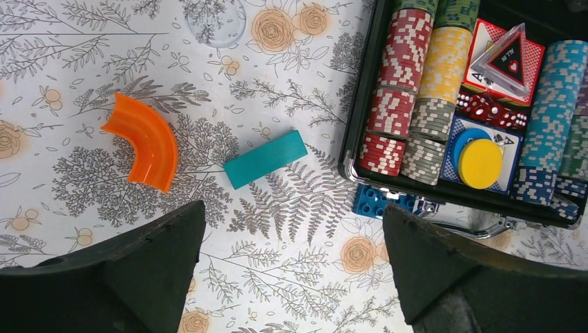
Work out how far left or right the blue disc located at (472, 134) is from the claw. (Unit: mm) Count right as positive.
+178
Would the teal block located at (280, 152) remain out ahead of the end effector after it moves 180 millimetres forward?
No
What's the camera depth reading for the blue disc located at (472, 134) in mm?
294
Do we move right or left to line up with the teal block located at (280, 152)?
left
